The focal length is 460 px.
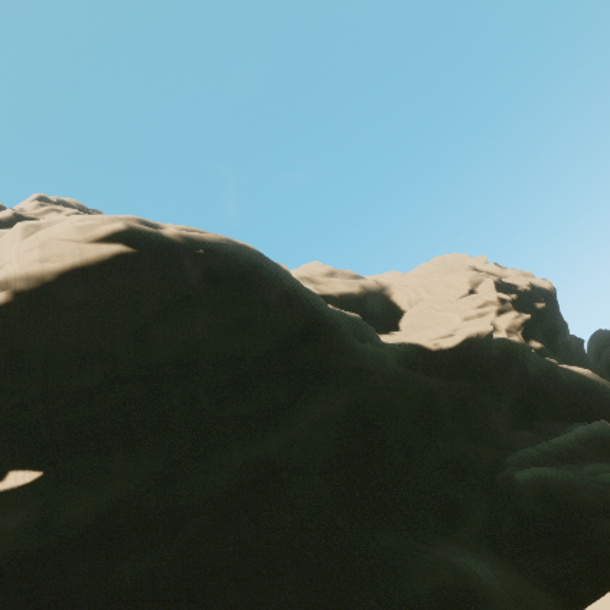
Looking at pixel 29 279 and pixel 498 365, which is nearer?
pixel 29 279

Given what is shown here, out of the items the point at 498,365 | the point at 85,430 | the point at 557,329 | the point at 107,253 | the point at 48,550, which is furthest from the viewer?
the point at 557,329

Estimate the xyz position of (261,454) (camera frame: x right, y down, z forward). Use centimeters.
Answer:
(-256, 858, 2630)

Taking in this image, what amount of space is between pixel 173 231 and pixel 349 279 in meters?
43.6

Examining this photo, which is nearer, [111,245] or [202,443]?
[202,443]

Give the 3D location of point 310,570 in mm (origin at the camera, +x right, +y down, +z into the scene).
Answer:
(188, 12237, 21402)

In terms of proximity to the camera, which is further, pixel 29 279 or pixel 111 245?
pixel 111 245

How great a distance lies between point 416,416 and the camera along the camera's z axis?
35.4 m

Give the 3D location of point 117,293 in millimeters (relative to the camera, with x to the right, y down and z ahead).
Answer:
(-10734, -657, 25440)

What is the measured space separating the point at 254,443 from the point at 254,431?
28.3 inches

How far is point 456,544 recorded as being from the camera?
89.3 feet

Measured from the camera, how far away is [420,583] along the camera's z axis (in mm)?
21565

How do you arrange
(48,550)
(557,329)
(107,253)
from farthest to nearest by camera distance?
(557,329), (107,253), (48,550)

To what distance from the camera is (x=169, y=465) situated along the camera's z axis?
2161 centimetres

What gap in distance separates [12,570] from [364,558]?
1531 cm

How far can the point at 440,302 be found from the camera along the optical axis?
6144cm

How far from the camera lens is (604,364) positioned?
210 ft

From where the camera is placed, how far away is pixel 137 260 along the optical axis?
27.1 m

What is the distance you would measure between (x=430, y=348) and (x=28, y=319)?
109ft

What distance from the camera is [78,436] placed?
19.6 m

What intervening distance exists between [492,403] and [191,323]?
2746 centimetres

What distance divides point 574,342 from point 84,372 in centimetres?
6727

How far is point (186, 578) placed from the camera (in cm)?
1884
